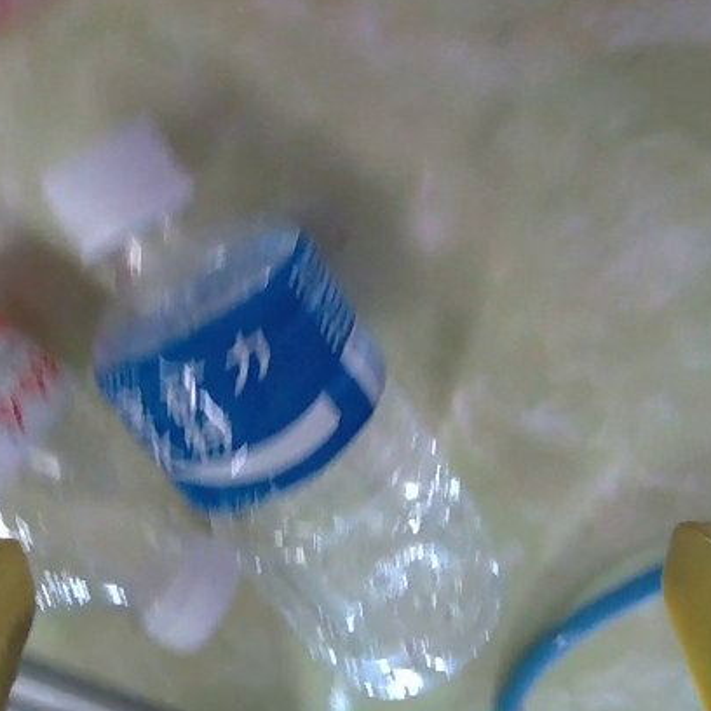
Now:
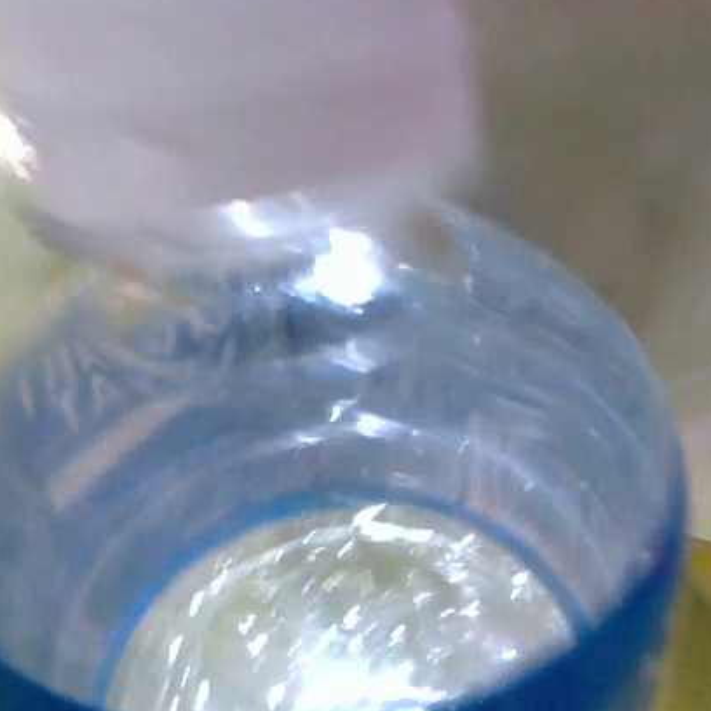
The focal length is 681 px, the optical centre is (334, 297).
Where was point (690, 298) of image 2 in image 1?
[607, 184]
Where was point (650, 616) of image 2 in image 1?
on the gripper
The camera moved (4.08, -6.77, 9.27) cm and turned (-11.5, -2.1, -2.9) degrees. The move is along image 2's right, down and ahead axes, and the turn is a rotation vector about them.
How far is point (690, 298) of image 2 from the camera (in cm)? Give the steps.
Match in image 1: (607, 184)
Lens distortion: small
With the camera's turn undone = (607, 184) rotated by (11.5, 2.1, 2.9) degrees = (662, 50)
Disparity in y = 50 - 298 = -248 px
Pixels from centre = 50 - 297 = -247 px
Depth = (focal length × move down - pixels from centre × move ahead) / disparity = (681 × (-6.77) - (-247) × 9.27) / (-248) = (-4610.37 - (-2289.69)) / (-248) = -2320.68 / (-248) = 9.4 cm
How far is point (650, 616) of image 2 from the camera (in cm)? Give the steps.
Match in image 1: it moves with the camera, so can't triangulate
Estimated depth ≈ 7.9 cm
